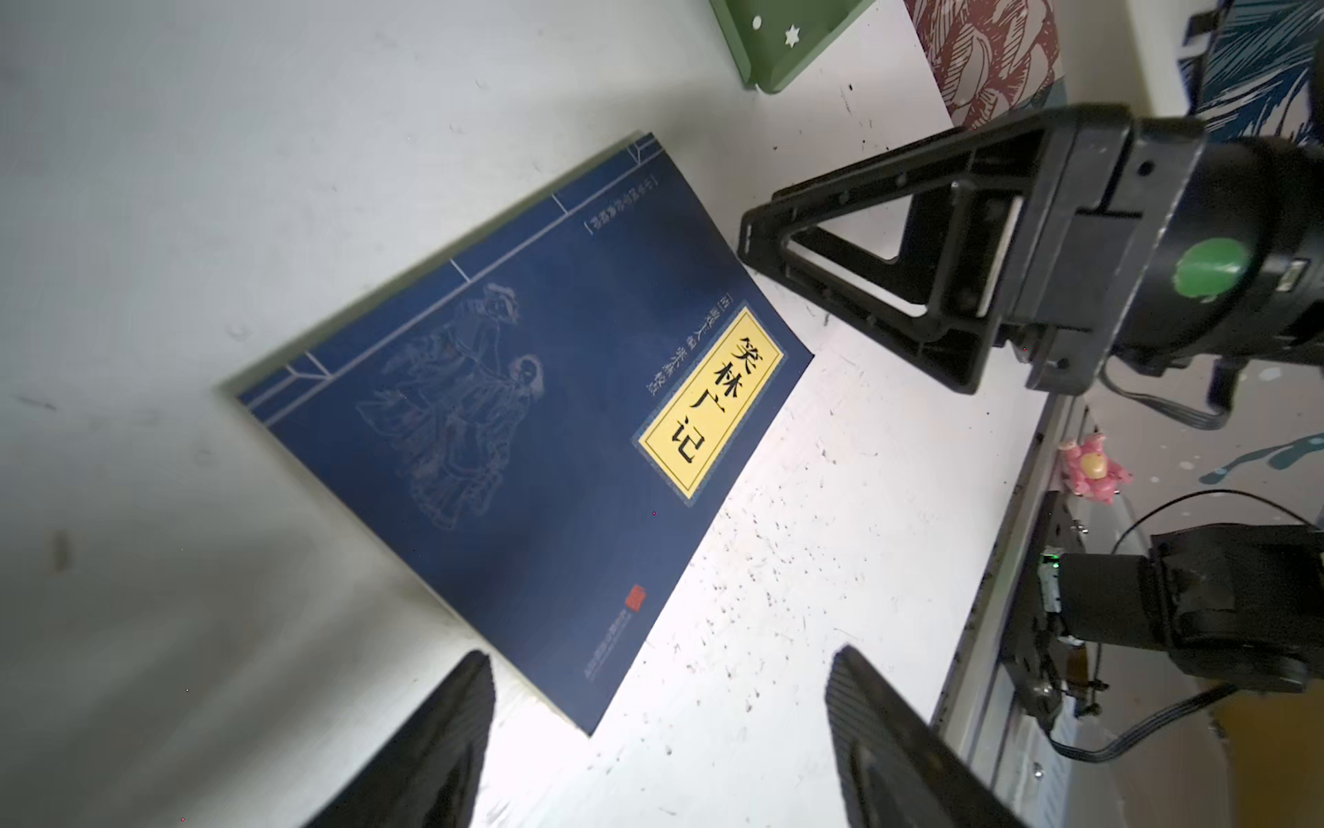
Relative to the camera, the angled navy book sits at a depth of six inches.
